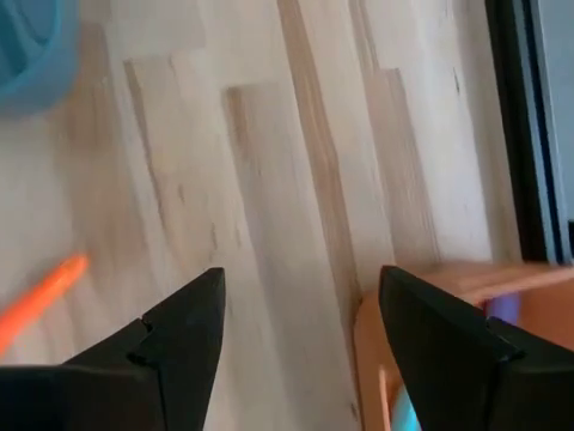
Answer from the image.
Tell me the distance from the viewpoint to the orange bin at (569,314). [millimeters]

235

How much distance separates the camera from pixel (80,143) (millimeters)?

196

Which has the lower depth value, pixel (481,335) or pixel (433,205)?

pixel (481,335)

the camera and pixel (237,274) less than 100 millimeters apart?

no

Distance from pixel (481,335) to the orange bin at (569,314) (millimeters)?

218

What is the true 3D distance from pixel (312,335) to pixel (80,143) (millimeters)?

172

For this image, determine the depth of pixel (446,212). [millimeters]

261

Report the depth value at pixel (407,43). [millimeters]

245

